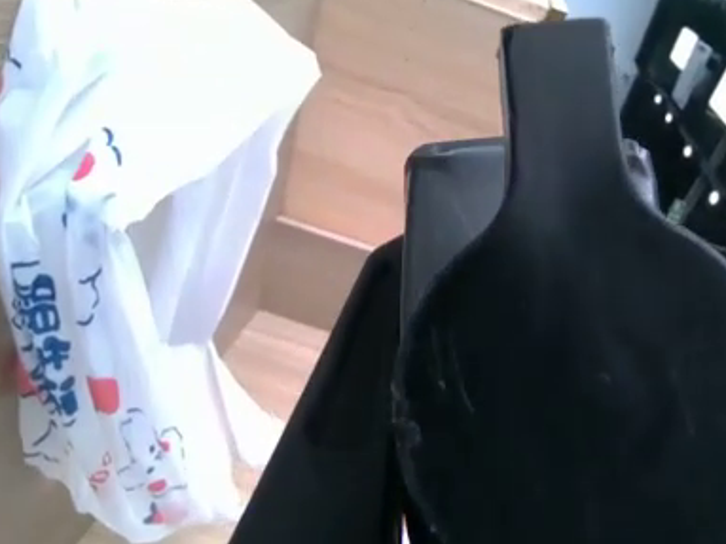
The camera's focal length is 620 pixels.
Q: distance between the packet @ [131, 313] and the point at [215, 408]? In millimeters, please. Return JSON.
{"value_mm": 230}
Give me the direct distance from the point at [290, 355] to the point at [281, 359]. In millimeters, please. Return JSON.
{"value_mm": 15}
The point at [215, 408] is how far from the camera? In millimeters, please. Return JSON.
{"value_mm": 523}
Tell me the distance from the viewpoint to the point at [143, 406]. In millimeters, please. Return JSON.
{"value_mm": 356}
